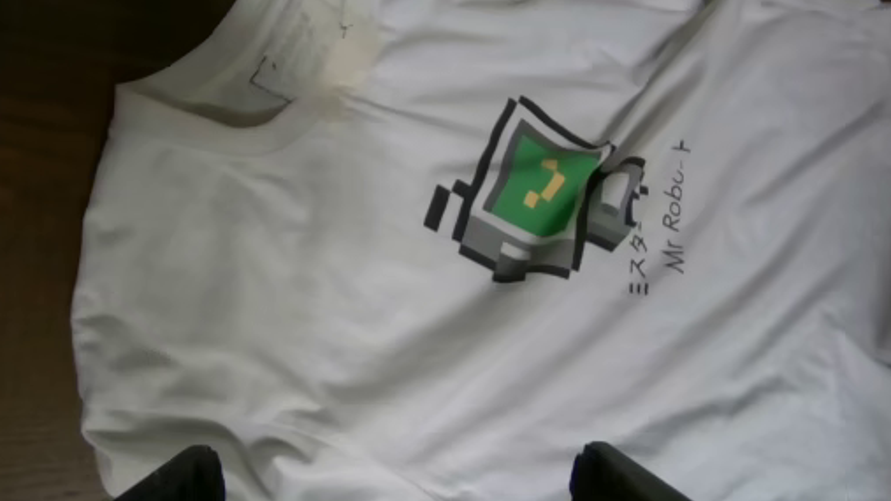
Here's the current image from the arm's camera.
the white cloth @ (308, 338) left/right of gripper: Left
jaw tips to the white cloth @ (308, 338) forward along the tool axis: 7 in
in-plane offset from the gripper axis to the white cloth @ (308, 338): Left: 2 in, down: 3 in
